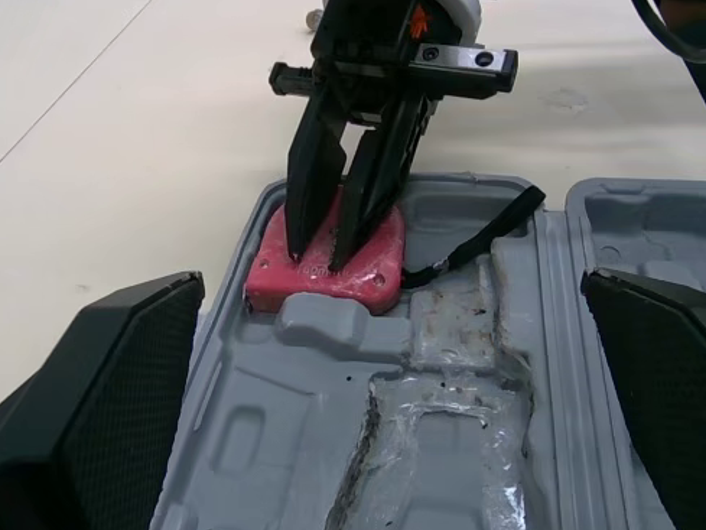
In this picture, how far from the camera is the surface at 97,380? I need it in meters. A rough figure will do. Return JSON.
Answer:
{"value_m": 0.06}
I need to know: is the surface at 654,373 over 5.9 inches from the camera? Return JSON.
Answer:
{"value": false}
